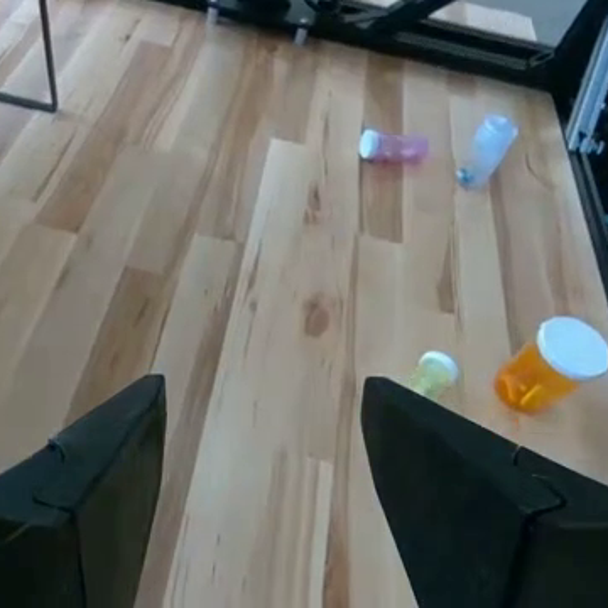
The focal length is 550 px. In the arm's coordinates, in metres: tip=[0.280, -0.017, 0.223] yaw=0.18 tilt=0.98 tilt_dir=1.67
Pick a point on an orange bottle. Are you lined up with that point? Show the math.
Orange bottle: at (564, 357)
Spot straight below the gripper: (192, 594)
Error right in the picture ≈ 0.226 m
Error up in the picture ≈ 0.128 m
Picture right, in the arm's axes = (cos(yaw), sin(yaw)) = (cos(0.18), sin(0.18)) = (0.984, 0.179)
Picture up, in the arm's axes = (-sin(yaw), cos(yaw)) = (-0.179, 0.984)
Move = error right · picture right + error up · picture up = 0.226 · (0.984, 0.179) + 0.128 · (-0.179, 0.984) = (0.199, 0.166) m
Goal = tip + move = (0.280, -0.017) + (0.199, 0.166) = (0.479, 0.149) m
Distance to move = √(0.199² + 0.166²) = 0.259 m
Lined up (within 0.02 m)? 0.259 ≥ 0.02, so no
